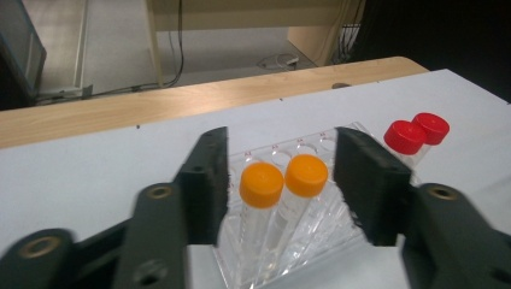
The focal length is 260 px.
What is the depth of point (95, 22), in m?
2.172
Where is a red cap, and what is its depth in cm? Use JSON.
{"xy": [430, 122], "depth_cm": 16.4}
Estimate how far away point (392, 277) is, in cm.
21.8
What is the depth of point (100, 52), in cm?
182.0
